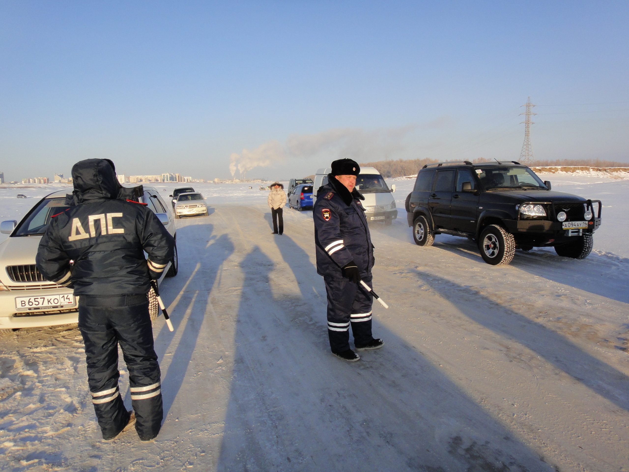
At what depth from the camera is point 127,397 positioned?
10.4ft

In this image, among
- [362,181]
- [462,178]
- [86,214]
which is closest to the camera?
[86,214]

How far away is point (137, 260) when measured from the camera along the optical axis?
8.47 feet

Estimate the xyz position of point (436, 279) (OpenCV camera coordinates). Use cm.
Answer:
(217, 77, 641)

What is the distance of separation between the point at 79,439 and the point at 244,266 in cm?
524

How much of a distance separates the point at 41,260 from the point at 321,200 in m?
2.30

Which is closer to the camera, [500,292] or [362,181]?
[500,292]

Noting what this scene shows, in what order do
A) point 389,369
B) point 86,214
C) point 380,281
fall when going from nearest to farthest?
1. point 86,214
2. point 389,369
3. point 380,281

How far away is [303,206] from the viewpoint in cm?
2105

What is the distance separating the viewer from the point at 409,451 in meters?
2.44

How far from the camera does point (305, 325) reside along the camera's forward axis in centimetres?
455

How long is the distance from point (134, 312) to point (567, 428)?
127 inches

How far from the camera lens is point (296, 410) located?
2887 mm

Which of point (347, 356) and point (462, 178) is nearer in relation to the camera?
point (347, 356)

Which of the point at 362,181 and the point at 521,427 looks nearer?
the point at 521,427

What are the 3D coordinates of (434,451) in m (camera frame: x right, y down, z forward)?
(0.81, 1.45, 2.44)

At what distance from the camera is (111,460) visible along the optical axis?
2.44 m

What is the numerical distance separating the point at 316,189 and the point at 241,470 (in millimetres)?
14722

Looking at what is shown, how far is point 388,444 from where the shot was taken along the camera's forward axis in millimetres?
2506

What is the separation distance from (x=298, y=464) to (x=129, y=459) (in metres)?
1.14

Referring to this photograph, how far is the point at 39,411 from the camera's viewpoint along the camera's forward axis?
296cm

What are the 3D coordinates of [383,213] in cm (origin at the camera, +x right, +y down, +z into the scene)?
(247, -81, 1300)

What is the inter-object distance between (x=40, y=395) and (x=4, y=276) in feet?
5.45
